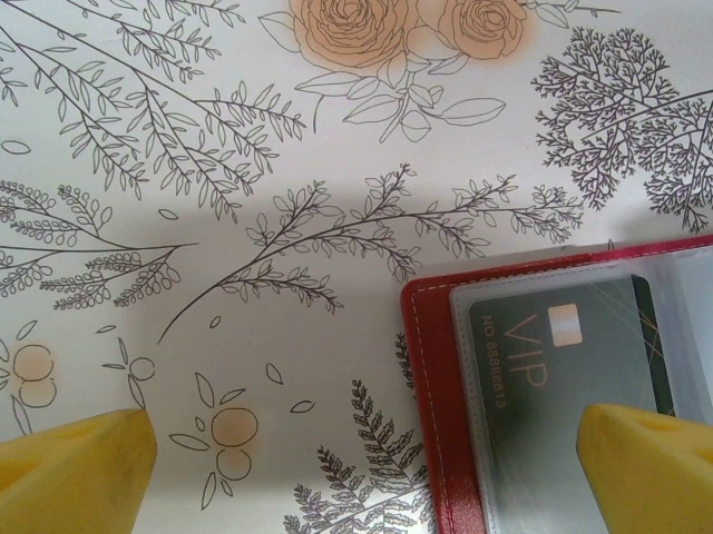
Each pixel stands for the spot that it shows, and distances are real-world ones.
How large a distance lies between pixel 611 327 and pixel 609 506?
0.177 ft

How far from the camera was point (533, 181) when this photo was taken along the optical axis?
0.436 ft

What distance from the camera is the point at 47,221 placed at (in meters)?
0.12

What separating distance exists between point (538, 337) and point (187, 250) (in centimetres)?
10.2

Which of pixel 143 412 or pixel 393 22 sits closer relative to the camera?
pixel 143 412

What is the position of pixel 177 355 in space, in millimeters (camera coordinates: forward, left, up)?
(121, 51, -25)

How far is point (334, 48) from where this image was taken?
132 mm

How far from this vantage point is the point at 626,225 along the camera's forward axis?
134 mm

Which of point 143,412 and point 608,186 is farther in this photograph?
point 608,186

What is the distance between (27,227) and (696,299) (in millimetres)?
195

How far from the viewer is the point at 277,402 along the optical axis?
0.12 m

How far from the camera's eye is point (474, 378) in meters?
0.12

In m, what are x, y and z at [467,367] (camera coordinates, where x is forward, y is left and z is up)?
(0.118, -0.029, -0.027)

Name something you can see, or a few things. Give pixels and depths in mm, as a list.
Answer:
- dark grey card marked VIP (557, 356): 121 mm

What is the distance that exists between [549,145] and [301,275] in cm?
8.7

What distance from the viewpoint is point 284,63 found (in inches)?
5.14

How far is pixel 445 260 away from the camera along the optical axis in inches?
5.07
